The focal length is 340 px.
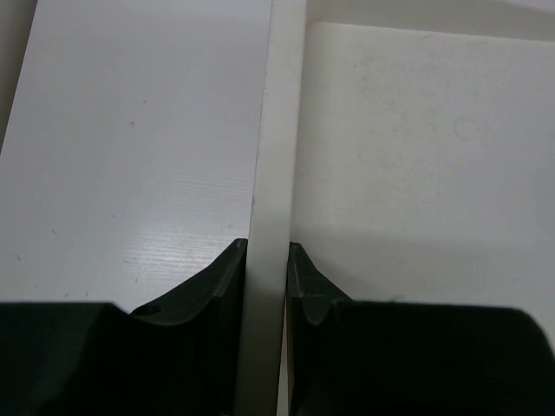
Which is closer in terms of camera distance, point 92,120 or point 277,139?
point 277,139

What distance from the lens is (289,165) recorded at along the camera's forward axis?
0.13 meters

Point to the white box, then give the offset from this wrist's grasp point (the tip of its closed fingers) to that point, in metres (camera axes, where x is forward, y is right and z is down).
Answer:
(277, 131), offset (-0.022, 0.006, -0.047)

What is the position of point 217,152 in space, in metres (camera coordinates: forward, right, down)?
(0.412, -0.073, -0.070)

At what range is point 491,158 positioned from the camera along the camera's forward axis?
16.3 centimetres

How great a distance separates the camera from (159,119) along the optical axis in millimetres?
419

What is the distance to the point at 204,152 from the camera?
0.41 m

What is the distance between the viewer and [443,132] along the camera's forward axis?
0.540 ft

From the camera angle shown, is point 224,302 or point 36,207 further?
point 36,207

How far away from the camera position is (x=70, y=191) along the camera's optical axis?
40.1 cm

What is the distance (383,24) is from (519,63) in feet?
0.24

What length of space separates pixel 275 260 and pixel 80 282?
13.82 inches

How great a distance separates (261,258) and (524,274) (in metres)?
0.12

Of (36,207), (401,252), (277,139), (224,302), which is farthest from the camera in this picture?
(36,207)

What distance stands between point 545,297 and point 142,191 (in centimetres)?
38.1

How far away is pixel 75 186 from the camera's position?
15.81 inches

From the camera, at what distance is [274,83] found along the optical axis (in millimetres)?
131

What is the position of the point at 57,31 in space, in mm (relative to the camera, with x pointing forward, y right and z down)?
(439, -286, -234)
